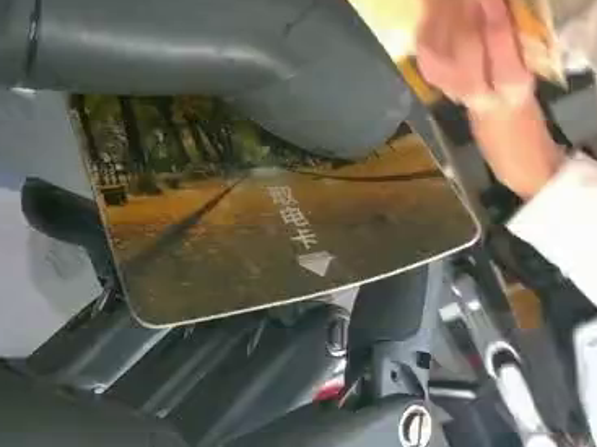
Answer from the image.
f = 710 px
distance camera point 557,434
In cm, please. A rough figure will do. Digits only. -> 206
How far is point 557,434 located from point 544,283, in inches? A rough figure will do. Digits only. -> 21
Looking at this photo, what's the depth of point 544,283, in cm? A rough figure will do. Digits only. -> 236
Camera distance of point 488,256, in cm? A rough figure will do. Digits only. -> 237
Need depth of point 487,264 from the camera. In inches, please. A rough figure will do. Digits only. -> 94
